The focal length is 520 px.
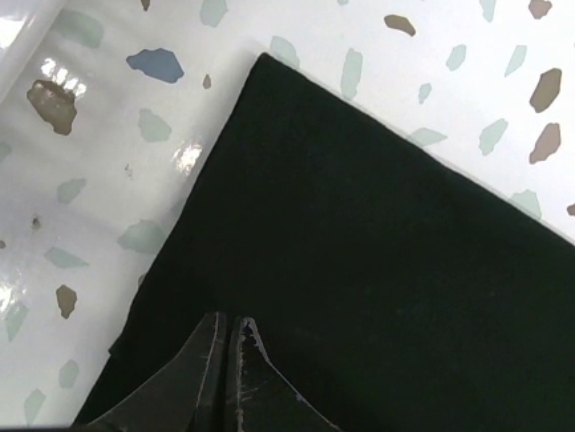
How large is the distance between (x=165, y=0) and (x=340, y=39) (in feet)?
0.22

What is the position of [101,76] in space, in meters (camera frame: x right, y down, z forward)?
(-0.066, -0.049, 0.181)

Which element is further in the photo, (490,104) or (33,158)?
(490,104)

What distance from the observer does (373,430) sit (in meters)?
0.23

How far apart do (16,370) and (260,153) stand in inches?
4.84

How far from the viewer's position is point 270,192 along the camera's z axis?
0.663 ft

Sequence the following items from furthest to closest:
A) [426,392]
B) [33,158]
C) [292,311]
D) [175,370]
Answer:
[426,392] > [292,311] > [33,158] > [175,370]

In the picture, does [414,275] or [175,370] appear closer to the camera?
[175,370]

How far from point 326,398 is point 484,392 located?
0.08 meters

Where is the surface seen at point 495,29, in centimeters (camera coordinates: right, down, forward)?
(8.7, -7.7, 22.3)

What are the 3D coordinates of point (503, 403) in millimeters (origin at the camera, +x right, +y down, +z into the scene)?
(101, 88, 243)

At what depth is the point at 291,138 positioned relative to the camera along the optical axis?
202 millimetres

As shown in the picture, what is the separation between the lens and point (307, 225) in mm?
208

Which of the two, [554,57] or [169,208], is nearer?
[169,208]

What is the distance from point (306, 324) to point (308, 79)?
0.321 feet

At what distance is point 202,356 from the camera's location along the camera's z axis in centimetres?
10.7

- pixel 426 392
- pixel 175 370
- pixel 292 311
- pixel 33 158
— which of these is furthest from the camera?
pixel 426 392

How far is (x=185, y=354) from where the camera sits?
0.11 meters

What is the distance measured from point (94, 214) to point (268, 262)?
0.225 feet

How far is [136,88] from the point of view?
0.607ft

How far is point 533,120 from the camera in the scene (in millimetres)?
234

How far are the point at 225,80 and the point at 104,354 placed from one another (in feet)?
0.37

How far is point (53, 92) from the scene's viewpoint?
0.581 feet
